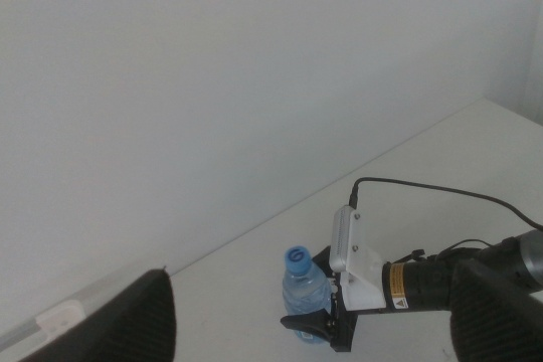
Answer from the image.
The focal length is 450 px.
Straight-line range from the fingertips to the bottle at column 305, row 282: 42.7 centimetres.
